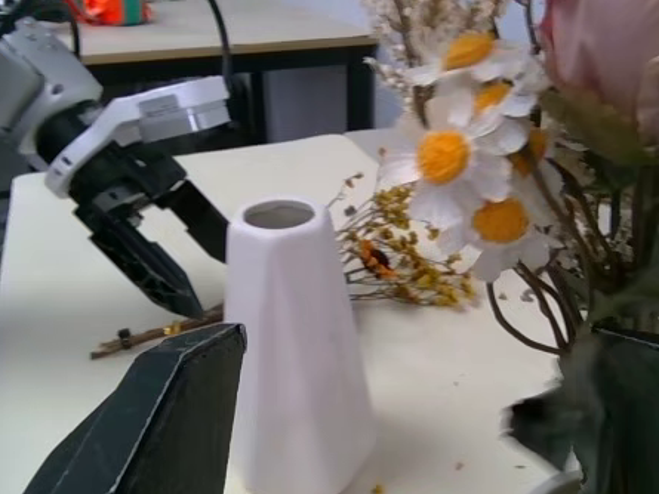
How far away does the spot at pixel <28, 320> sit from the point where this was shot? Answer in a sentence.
From the lens, the spot at pixel <28, 320> is about 45.2cm away.
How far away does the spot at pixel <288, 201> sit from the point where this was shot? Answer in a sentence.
From the lens, the spot at pixel <288, 201> is about 26.5cm away.
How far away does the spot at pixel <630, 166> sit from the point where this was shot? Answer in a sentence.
From the lens, the spot at pixel <630, 166> is about 10.1cm away.
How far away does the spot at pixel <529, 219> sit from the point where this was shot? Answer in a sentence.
From the lens, the spot at pixel <529, 219> is about 10.8cm away.
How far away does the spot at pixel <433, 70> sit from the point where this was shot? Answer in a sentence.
From the lens, the spot at pixel <433, 70> is about 11.2cm away.
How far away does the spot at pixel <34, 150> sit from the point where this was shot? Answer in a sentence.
From the lens, the spot at pixel <34, 150> is about 36.4cm away.
